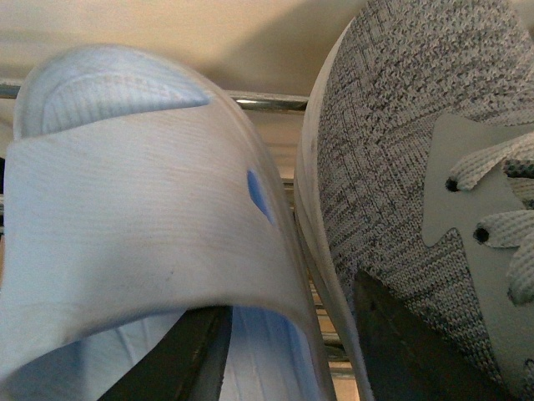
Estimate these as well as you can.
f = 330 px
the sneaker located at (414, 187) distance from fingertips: 44 millimetres
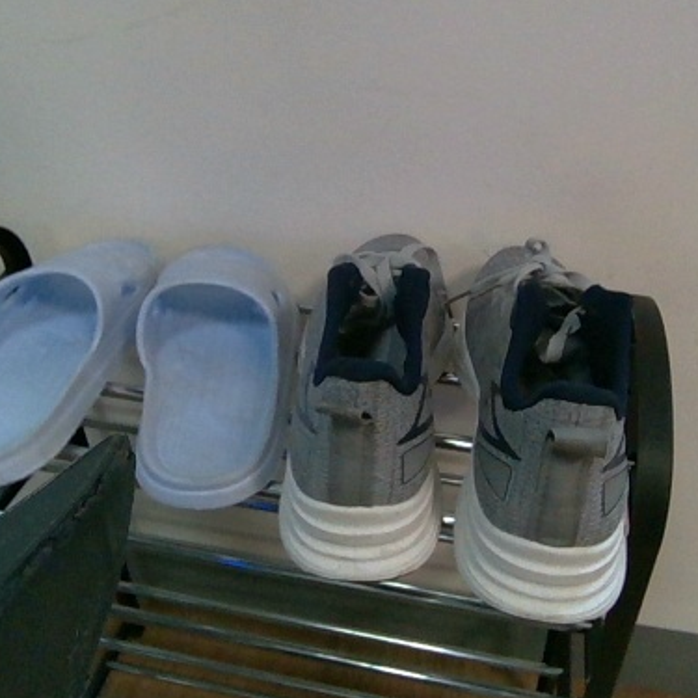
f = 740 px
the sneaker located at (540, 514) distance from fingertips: 250 millimetres
